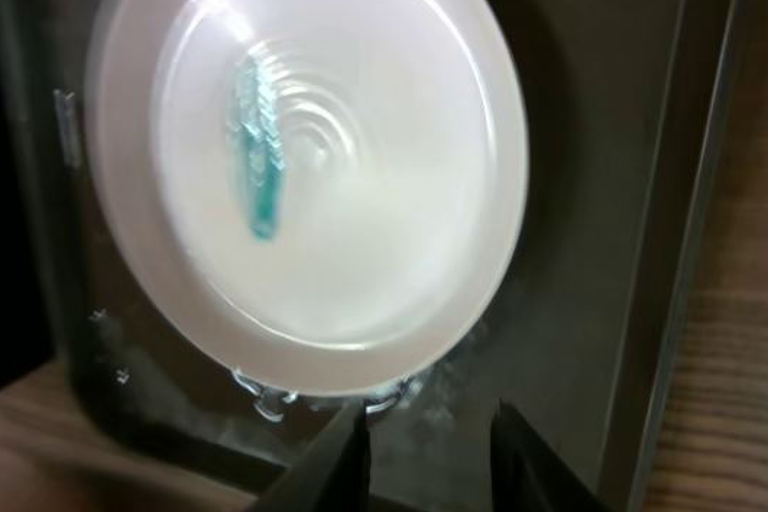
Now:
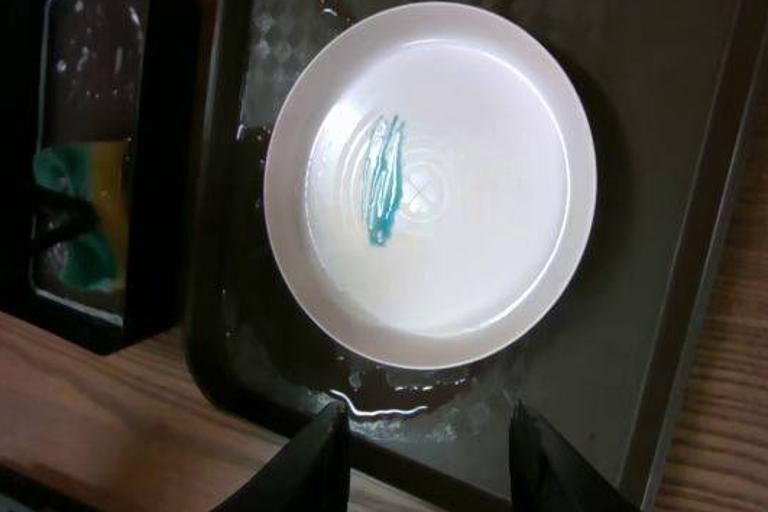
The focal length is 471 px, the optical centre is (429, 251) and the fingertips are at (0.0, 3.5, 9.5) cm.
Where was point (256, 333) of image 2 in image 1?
[150, 355]
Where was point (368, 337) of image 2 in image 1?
[273, 358]
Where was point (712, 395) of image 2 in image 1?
[701, 389]
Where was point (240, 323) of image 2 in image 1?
[128, 345]
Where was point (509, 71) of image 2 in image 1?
out of view
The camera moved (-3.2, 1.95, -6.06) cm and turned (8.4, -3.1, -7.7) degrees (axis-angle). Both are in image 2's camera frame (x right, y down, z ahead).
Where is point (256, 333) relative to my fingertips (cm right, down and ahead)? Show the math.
Match in image 1: (150, 355)
Lens distortion: small
Without the rotation = (150, 355) rotated by (-8.4, 3.1, 7.7) degrees = (158, 388)
Disparity in x = 158 − 256 = -98 px
Pixels from centre = 158 − 429 = -271 px
Depth = (focal length × move right − pixels from centre × move ahead) ÷ disparity = (471 × (-3.2) − (-271) × (-6.06)) ÷ (-98) = (-1507.2 − 1642.26) ÷ (-98) = -3149.46 ÷ (-98) = 32.1 cm
Right of the camera = (x − centre x) × depth ÷ focal length = (256 − 429) × 32.1 ÷ 471 = -11.8 cm
Down from the camera = (y − centre y) × depth ÷ focal length = (333 − 251) × 32.1 ÷ 471 = 5.6 cm
Offset = (right, down, depth) − fingertips = (-11.8, 5.6, 32.1) − (0.0, 3.5, 9.5) = (-11.8, 2.1, 22.6) cm
Between the fingers? no
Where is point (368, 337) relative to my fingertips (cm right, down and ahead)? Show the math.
Match in image 1: (273, 358)
Lens distortion: small
Without the rotation = (273, 358) rotated by (-8.4, 3.1, 7.7) degrees = (277, 410)
Disparity in x = 277 − 368 = -91 px
Pixels from centre = 277 − 429 = -152 px
Depth = (focal length × move right − pixels from centre × move ahead) ÷ disparity = (471 × (-3.2) − (-152) × (-6.06)) ÷ (-91) = (-1507.2 − 921.12) ÷ (-91) = -2428.32 ÷ (-91) = 26.7 cm
Right of the camera = (x − centre x) × depth ÷ focal length = (368 − 429) × 26.7 ÷ 471 = -3.5 cm
Down from the camera = (y − centre y) × depth ÷ focal length = (337 − 251) × 26.7 ÷ 471 = 4.9 cm
Offset = (right, down, depth) − fingertips = (-3.5, 4.9, 26.7) − (0.0, 3.5, 9.5) = (-3.5, 1.4, 17.2) cm
Between the fingers? no
